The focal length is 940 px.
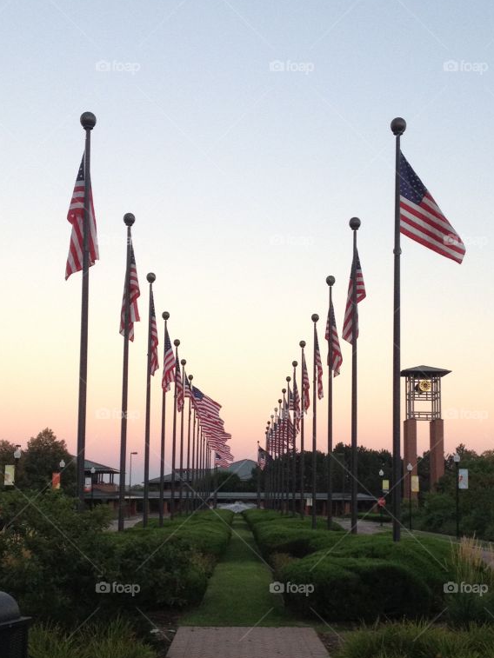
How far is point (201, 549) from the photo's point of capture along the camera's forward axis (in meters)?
23.6

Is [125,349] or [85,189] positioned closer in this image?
[85,189]

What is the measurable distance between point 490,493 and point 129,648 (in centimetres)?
4560

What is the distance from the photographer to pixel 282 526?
3170cm

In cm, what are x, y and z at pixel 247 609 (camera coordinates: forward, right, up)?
(1638, 1, -495)

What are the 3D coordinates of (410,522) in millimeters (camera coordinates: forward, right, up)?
(49756, 8733, -10400)

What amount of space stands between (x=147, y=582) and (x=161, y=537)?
67.0 inches

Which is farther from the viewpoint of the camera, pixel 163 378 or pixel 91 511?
pixel 163 378

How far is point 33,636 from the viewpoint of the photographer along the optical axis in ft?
34.1

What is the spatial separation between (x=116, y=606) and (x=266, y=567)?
1451 cm

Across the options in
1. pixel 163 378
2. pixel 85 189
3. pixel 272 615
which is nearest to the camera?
pixel 272 615

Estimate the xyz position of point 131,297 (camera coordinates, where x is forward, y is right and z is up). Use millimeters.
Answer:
(25165, -3061, 819)

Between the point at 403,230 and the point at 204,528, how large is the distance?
1838cm

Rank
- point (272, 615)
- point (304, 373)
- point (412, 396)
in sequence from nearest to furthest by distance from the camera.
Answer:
point (272, 615) → point (304, 373) → point (412, 396)

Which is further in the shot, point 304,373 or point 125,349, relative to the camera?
point 304,373

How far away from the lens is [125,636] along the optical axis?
11037 millimetres

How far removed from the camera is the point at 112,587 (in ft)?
39.8

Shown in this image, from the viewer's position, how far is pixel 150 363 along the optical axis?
31.4 m

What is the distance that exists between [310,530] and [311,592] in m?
11.2

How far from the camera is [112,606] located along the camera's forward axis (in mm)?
12345

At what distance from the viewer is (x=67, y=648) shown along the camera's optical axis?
32.5 feet

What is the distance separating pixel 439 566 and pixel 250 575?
23.8ft

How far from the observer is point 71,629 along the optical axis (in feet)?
38.4
